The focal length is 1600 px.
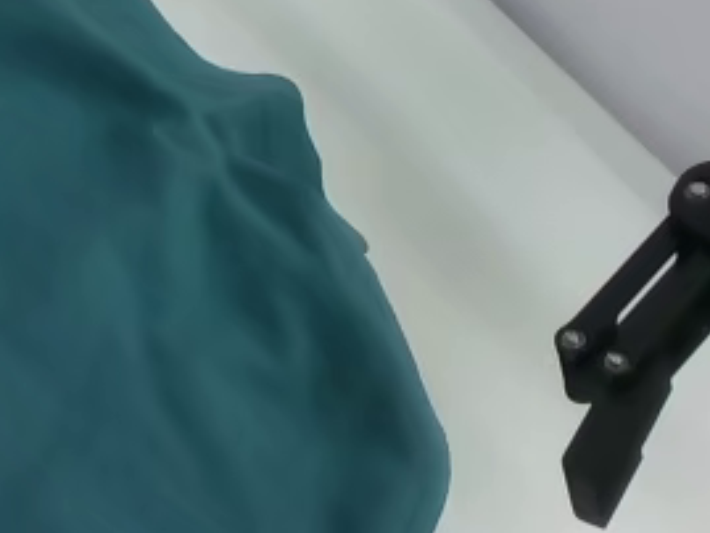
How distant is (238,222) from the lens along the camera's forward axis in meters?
0.433

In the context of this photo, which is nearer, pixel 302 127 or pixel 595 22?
pixel 302 127

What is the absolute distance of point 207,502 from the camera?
364 millimetres

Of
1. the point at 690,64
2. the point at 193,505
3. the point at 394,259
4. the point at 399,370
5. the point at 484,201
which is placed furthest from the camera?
the point at 690,64

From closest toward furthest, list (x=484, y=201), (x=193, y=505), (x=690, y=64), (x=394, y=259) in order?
(x=193, y=505) → (x=394, y=259) → (x=484, y=201) → (x=690, y=64)

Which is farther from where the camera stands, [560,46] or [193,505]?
[560,46]

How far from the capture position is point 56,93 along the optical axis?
43.2 centimetres

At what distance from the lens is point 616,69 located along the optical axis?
2.588 feet

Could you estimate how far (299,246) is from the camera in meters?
0.441

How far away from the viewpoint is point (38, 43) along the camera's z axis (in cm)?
43.6

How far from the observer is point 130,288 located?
39.6cm

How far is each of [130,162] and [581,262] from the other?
0.822ft

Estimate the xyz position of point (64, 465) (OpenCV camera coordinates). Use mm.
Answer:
(-62, 43, 342)

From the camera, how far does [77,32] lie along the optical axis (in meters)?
0.441

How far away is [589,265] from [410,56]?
0.112m

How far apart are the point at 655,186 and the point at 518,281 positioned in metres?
0.204

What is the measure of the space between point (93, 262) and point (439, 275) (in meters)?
0.167

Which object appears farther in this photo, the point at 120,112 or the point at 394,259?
the point at 394,259

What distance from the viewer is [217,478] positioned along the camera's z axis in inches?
14.66

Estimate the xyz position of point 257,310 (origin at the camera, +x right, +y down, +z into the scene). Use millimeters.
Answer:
(-26, 11, 422)

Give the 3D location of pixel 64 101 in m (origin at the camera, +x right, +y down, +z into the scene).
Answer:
(-0.079, -0.045, 0.433)

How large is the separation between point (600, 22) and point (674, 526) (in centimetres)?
33.0

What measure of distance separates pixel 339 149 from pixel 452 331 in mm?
81
